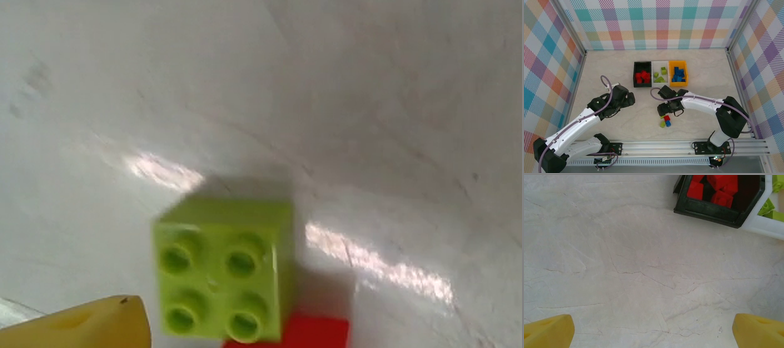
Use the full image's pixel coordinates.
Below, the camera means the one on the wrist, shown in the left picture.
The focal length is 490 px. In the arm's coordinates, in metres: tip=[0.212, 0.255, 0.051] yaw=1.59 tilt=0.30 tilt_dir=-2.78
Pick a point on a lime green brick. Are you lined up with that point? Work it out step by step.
Lime green brick: pixel (221, 265)
Going straight down, the gripper lands at: (357, 236)
Error right in the picture ≈ -0.031 m
Error up in the picture ≈ 0.001 m
Picture right, in the arm's axes = (cos(yaw), sin(yaw)) = (cos(1.59), sin(1.59)) = (-0.019, 1.000)
Picture up, in the arm's axes = (-sin(yaw), cos(yaw)) = (-1.000, -0.019)
Move = error right × picture right + error up × picture up = -0.031 × (-0.019, 1.000) + 0.001 × (-1.000, -0.019) = (0.000, -0.031) m
Goal = tip + move = (0.212, 0.255) + (0.000, -0.031) = (0.212, 0.224) m
Length of the move = √(0.000² + (-0.031)²) = 0.031 m
Lined up (within 0.02 m)? 0.031 ≥ 0.02, so no
